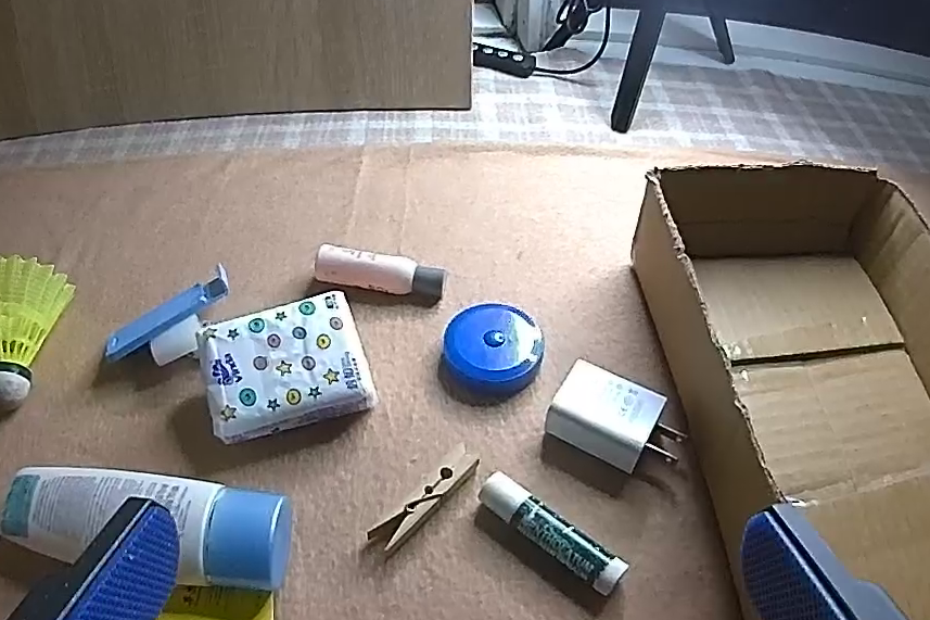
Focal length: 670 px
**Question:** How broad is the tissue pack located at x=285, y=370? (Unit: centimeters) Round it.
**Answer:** Something like 8 centimeters.

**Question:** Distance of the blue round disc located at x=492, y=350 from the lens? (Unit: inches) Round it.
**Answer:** The blue round disc located at x=492, y=350 sits about 13 inches away.

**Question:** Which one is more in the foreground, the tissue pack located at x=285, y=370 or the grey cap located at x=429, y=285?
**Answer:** The tissue pack is nearer the lens.

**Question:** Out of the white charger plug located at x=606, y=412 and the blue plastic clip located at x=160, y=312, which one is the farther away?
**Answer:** The blue plastic clip is farther.

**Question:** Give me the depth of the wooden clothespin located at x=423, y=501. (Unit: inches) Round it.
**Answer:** 11 inches.

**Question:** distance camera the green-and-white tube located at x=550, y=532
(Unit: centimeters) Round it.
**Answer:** It's 26 centimeters away.

